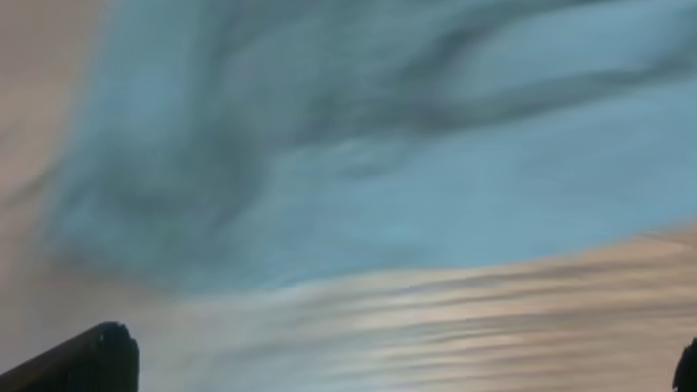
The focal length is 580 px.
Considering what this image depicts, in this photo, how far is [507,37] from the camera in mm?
265

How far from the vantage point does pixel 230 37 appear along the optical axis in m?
0.242

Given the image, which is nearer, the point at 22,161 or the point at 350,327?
the point at 22,161

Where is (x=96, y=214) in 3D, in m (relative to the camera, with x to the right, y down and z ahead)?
(-0.098, 0.007, 0.237)

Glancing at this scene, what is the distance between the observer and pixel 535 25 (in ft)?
0.876

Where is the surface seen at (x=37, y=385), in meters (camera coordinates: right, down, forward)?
(-0.038, 0.024, 0.078)

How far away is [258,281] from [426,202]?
0.081m

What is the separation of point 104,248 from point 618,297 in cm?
23.8

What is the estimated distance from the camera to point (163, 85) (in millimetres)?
239

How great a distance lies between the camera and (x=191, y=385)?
0.808ft

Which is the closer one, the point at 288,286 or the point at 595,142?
the point at 288,286

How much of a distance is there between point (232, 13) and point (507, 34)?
12.7 cm

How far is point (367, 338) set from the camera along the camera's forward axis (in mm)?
259

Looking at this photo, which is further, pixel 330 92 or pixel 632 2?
pixel 632 2

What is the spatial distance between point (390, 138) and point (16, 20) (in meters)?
0.154

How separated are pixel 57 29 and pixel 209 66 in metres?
0.058

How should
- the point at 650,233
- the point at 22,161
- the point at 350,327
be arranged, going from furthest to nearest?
the point at 650,233 > the point at 350,327 > the point at 22,161

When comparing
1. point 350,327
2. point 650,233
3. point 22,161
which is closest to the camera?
point 22,161

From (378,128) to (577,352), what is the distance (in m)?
0.149

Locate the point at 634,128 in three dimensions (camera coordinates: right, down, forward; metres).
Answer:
(0.147, -0.035, 0.279)

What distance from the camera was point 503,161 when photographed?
10.50 inches

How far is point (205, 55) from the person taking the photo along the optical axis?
241 millimetres

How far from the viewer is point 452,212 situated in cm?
26.3
